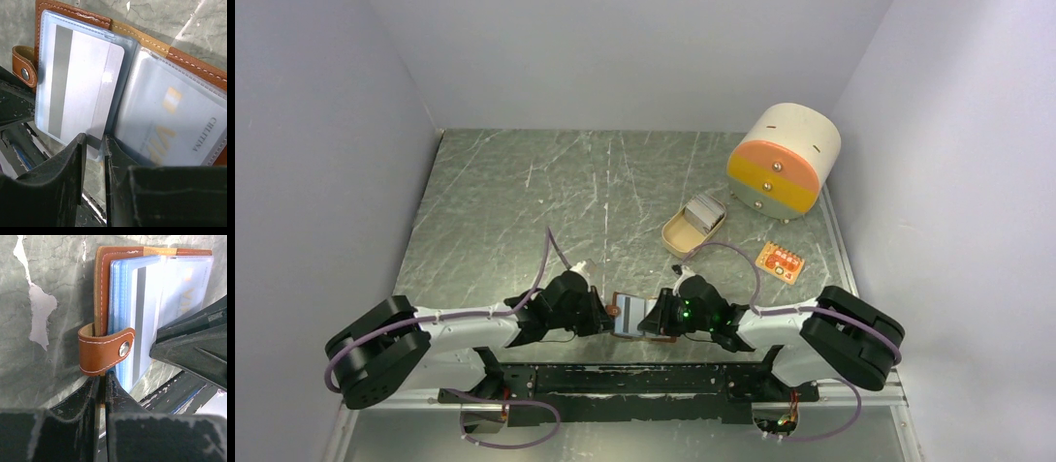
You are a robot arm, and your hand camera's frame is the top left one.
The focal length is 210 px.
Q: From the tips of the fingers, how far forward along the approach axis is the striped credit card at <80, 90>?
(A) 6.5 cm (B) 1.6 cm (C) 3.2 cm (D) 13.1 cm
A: B
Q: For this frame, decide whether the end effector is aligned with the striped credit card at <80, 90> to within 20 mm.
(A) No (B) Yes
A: A
